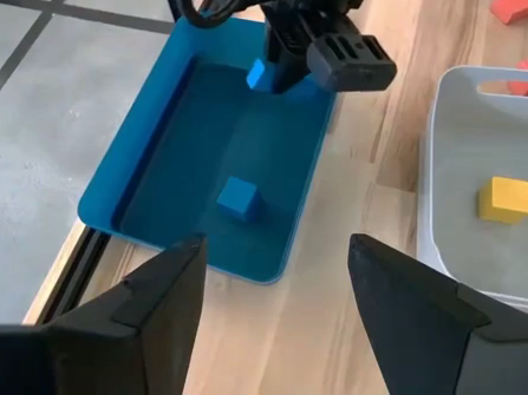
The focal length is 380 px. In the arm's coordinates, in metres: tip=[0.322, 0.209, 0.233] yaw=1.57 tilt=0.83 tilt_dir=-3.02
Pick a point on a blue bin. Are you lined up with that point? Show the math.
Blue bin: pixel (208, 131)
Where the gripper would land if it went straight down: (301, 336)
Gap right in the image ≈ -0.089 m
Gap up in the image ≈ 0.212 m
Image right, in the arm's axes = (cos(yaw), sin(yaw)) = (cos(1.57), sin(1.57)) = (0.001, 1.000)
Image up, in the arm's axes = (-sin(yaw), cos(yaw)) = (-1.000, 0.001)
Move = gap right × image right + gap up × image up = -0.089 × (0.001, 1.000) + 0.212 × (-1.000, 0.001) = (-0.212, -0.089) m
New position = tip + move = (0.322, 0.209) + (-0.212, -0.089) = (0.110, 0.120) m
Distance to move = √((-0.212)² + (-0.089)²) = 0.230 m
Lined up (within 0.02 m)? 0.230 ≥ 0.02, so no
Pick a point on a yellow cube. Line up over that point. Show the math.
Yellow cube: pixel (504, 192)
Where the gripper would land if it went straight down: (301, 336)
Gap right in the image ≈ 0.181 m
Gap up in the image ≈ 0.110 m
Image right, in the arm's axes = (cos(yaw), sin(yaw)) = (cos(1.57), sin(1.57)) = (0.001, 1.000)
Image up, in the arm's axes = (-sin(yaw), cos(yaw)) = (-1.000, 0.001)
Move = gap right × image right + gap up × image up = 0.181 × (0.001, 1.000) + 0.110 × (-1.000, 0.001) = (-0.110, 0.181) m
New position = tip + move = (0.322, 0.209) + (-0.110, 0.181) = (0.212, 0.390) m
Distance to move = √((-0.110)² + 0.181²) = 0.212 m
Lined up already (within 0.02 m)? 0.212 ≥ 0.02, so no
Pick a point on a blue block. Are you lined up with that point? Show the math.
Blue block: pixel (240, 196)
Where the gripper would land if it went straight down: (301, 336)
Gap right in the image ≈ -0.048 m
Gap up in the image ≈ 0.118 m
Image right, in the arm's axes = (cos(yaw), sin(yaw)) = (cos(1.57), sin(1.57)) = (0.001, 1.000)
Image up, in the arm's axes = (-sin(yaw), cos(yaw)) = (-1.000, 0.001)
Move = gap right × image right + gap up × image up = -0.048 × (0.001, 1.000) + 0.118 × (-1.000, 0.001) = (-0.118, -0.048) m
New position = tip + move = (0.322, 0.209) + (-0.118, -0.048) = (0.204, 0.161) m
Distance to move = √((-0.118)² + (-0.048)²) = 0.127 m
Lined up (within 0.02 m)? 0.127 ≥ 0.02, so no
